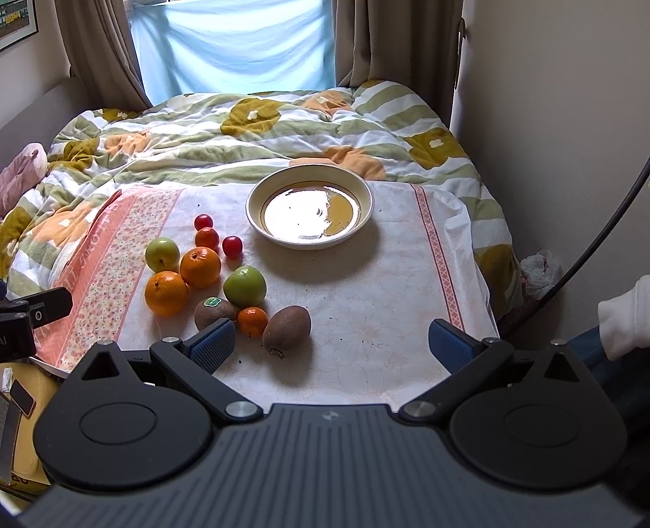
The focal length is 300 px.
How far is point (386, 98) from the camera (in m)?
1.13
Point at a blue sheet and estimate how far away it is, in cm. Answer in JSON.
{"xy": [240, 46], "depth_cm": 132.8}
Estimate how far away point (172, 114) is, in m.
1.22
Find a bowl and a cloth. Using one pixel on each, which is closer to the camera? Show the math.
Bowl: pixel (310, 206), depth ≈ 49.8 cm
Cloth: pixel (373, 292), depth ≈ 39.3 cm
Compare the depths: 39.3 < 49.8
Closer to the camera: cloth
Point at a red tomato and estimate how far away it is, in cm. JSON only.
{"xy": [231, 244], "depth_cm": 42.2}
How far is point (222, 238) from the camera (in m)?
0.46
